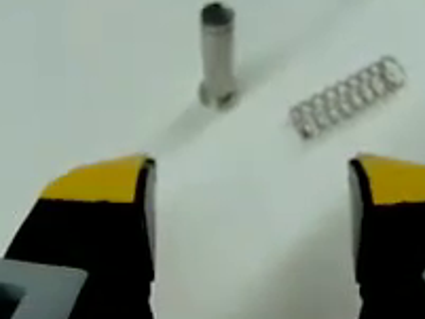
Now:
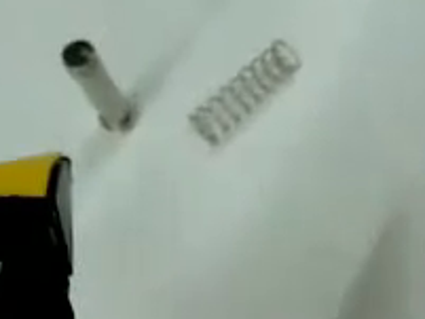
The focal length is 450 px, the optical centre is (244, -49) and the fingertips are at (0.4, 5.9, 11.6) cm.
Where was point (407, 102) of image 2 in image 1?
out of view
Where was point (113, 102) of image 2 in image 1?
[225, 74]
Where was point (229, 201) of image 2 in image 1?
[310, 197]
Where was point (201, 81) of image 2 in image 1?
[309, 78]
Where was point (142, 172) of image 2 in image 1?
[235, 152]
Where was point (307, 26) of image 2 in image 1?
[416, 50]
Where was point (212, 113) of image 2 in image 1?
[312, 109]
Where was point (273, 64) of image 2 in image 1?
[378, 78]
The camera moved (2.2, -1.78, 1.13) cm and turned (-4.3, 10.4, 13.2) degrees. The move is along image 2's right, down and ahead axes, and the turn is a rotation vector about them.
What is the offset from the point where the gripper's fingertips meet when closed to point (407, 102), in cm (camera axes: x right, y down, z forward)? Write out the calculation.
In image 1: out of view, so can't triangulate
Depth by eye ≈ 18.2 cm
Right of the camera ≈ 7.2 cm
Down from the camera ≈ 6.7 cm
From the fingertips = (right, down, depth) - fingertips = (7.2, 6.7, 18.2) - (0.4, 5.9, 11.6) = (6.8, 0.8, 6.6) cm
Between the fingers? no
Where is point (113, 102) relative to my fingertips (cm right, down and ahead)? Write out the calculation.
In image 1: (225, 74)
Lens distortion: too large to triangulate
Depth by eye ≈ 15.6 cm
Right of the camera ≈ -4.9 cm
Down from the camera ≈ 5.6 cm
From the fingertips = (right, down, depth) - fingertips = (-4.9, 5.6, 15.6) - (0.4, 5.9, 11.6) = (-5.3, -0.3, 4.0) cm
Between the fingers? no
